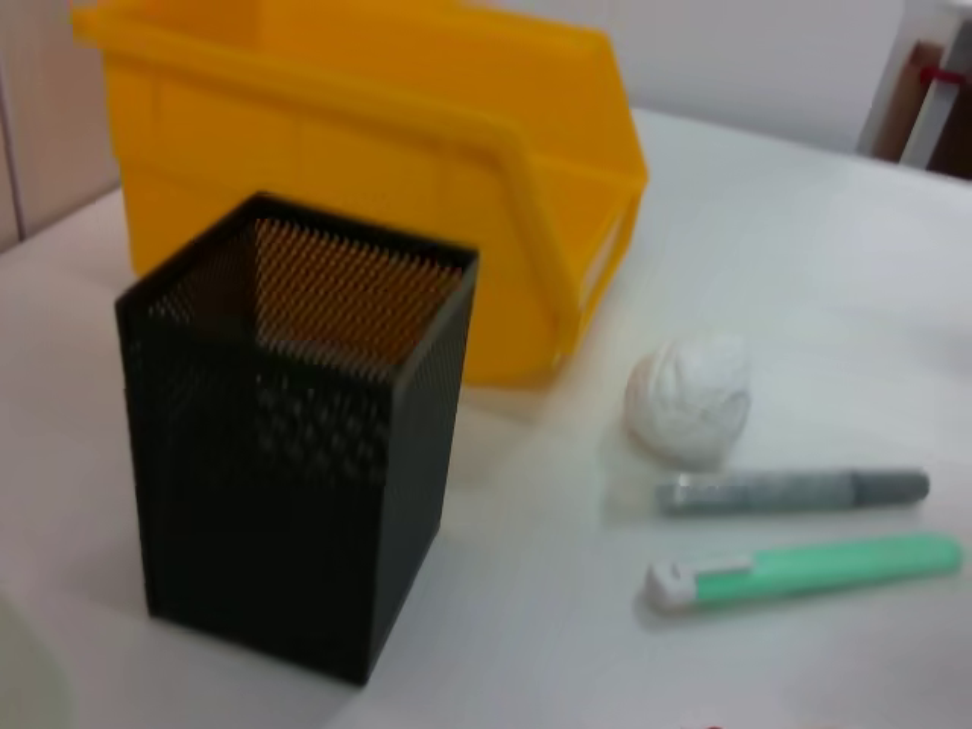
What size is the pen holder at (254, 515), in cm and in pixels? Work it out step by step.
Real span ≈ 12.7 cm
Edges: (219, 635), (330, 216)
Span in the image = √((330 - 219)² + (635 - 216)²) = 433 px
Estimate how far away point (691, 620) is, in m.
0.306
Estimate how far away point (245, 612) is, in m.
0.265
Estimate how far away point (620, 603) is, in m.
0.307
